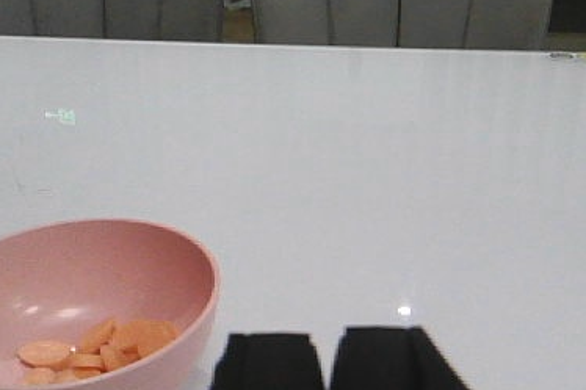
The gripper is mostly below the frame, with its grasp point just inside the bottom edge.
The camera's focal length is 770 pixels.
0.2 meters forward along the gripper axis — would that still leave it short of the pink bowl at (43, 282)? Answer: Yes
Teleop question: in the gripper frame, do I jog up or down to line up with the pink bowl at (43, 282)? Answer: Down
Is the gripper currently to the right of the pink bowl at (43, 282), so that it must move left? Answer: Yes
